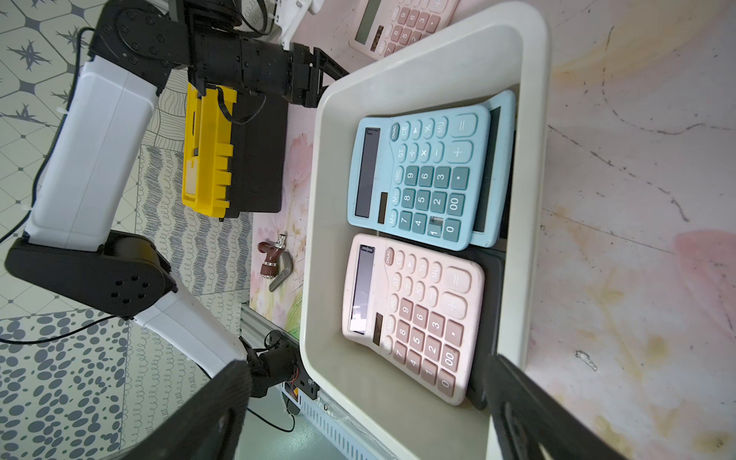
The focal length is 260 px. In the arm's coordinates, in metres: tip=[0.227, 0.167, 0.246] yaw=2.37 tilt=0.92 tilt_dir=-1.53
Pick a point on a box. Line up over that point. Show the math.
Box: at (326, 268)
Going straight down, the gripper lands at: (498, 312)
Offset right in the image ~ -0.172 m
Offset up in the image ~ 0.026 m
Image right, in the arm's axes = (cos(yaw), sin(yaw)) = (cos(2.37), sin(2.37)) = (-0.717, 0.697)
Image up, in the arm's axes = (-sin(yaw), cos(yaw)) = (-0.697, -0.717)
Move = offset right * image right + offset up * image up = -0.172 * (-0.717, 0.697) + 0.026 * (-0.697, -0.717) = (0.105, -0.139) m
Target = tip + move = (0.227, 0.167) + (0.105, -0.139) = (0.332, 0.028) m
Distance to move = sqrt(0.105**2 + (-0.139)**2) = 0.174 m
Already lined up (within 0.02 m)? 0.174 >= 0.02, so no
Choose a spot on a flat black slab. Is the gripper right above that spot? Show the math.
Flat black slab: at (491, 319)
Going straight down, the gripper lands at: (498, 312)
Offset right in the image ~ -0.006 m
Offset up in the image ~ -0.006 m
Image right, in the arm's axes = (cos(yaw), sin(yaw)) = (cos(2.37), sin(2.37)) = (-0.717, 0.697)
Image up, in the arm's axes = (-sin(yaw), cos(yaw)) = (-0.697, -0.717)
Move = offset right * image right + offset up * image up = -0.006 * (-0.717, 0.697) + (-0.006) * (-0.697, -0.717) = (0.008, 0.000) m
Target = tip + move = (0.227, 0.167) + (0.008, 0.000) = (0.235, 0.167) m
Distance to move = sqrt(0.008**2 + 0.000**2) = 0.008 m
Lined up (within 0.02 m)? 0.008 < 0.02, so yes
